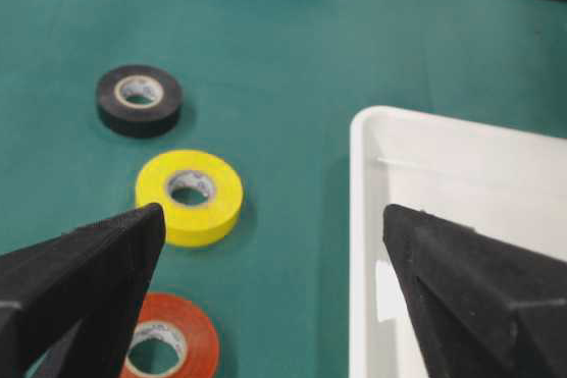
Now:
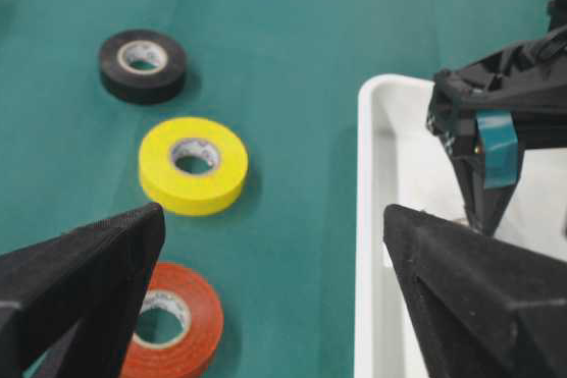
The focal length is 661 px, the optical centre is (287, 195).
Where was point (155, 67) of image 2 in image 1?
[151, 101]
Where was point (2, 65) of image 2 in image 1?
[1, 100]
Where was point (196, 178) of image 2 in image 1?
[192, 210]
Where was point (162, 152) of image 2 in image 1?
[159, 184]
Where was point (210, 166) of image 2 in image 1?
[205, 198]
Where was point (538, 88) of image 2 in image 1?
moved
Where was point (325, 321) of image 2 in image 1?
[320, 350]
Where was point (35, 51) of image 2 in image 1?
[33, 86]
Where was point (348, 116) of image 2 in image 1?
[340, 147]
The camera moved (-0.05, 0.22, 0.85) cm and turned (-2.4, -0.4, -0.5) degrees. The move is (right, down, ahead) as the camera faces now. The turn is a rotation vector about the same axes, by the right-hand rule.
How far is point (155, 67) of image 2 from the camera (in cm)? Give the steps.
In image 1: (151, 101)
Lens distortion: small
Without the rotation = (151, 101) rotated by (2.4, 0.4, 0.5) degrees = (156, 72)
Parallax in y = 72 - 67 = 5 px, too small to triangulate
Estimated depth: about 52.4 cm
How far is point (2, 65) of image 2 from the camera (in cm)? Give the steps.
In image 1: (1, 100)
Lens distortion: small
Without the rotation = (1, 100) rotated by (2.4, 0.4, 0.5) degrees = (5, 69)
Parallax in y = 69 - 65 = 4 px, too small to triangulate
Estimated depth: about 49.9 cm
